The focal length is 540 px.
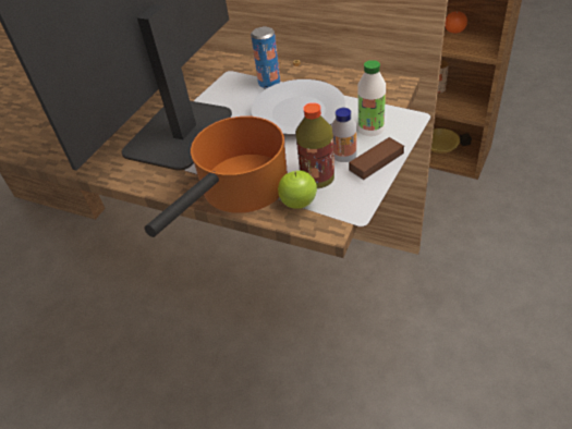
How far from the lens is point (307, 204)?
94.7 cm

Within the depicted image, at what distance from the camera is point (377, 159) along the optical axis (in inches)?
39.79

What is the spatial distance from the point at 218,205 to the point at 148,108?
0.407m

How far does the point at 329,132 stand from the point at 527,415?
1.097m

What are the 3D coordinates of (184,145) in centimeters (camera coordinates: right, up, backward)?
(-21.2, 14.5, -112.1)

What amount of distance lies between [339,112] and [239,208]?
0.840 ft

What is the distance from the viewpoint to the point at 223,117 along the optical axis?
117.9 cm

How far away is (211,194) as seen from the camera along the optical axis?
969mm

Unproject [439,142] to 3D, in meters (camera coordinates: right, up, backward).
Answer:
(0.675, 0.320, -2.357)

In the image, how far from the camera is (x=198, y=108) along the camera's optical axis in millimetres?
1213

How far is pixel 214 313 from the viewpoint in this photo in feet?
6.127

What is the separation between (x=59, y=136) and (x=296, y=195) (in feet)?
1.299

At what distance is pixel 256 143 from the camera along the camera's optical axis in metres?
1.064

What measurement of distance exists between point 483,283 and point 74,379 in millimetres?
1381

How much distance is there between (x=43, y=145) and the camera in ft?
3.900

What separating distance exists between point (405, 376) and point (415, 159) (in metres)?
0.658

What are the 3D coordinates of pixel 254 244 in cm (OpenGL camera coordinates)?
(-12.1, -11.3, -207.0)

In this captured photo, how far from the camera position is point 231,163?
3.519ft
